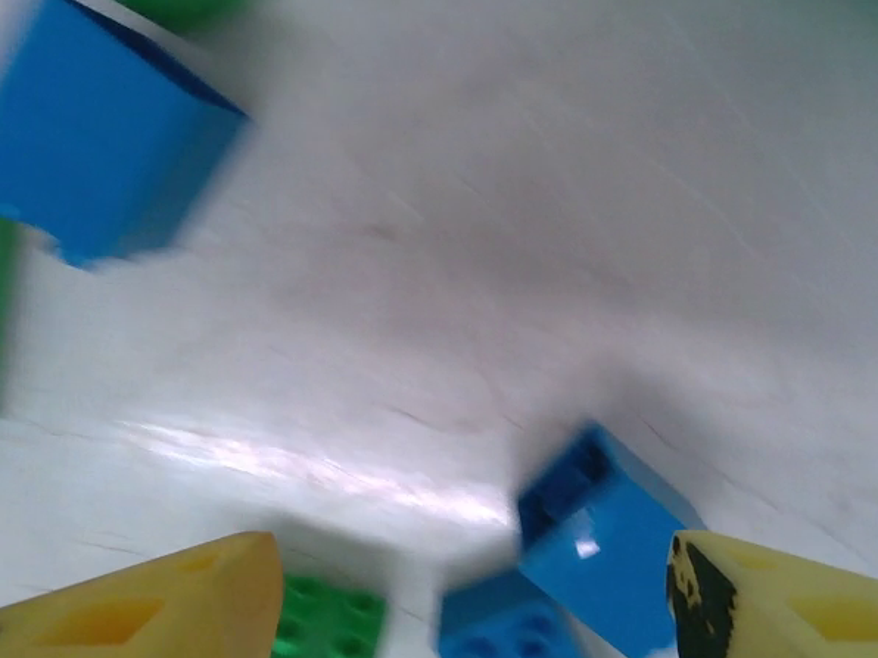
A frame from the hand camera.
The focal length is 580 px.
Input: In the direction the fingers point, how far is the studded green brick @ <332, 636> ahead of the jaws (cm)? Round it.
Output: 3
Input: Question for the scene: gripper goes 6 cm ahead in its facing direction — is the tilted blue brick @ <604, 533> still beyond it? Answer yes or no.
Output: No.
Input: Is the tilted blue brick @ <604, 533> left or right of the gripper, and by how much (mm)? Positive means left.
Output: -28
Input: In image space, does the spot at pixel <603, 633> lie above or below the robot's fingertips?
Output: Below.
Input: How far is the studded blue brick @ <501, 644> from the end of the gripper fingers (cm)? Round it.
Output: 7
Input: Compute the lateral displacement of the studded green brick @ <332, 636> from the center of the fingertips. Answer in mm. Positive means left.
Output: 35
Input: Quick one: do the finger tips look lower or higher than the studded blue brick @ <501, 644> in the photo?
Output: Higher.
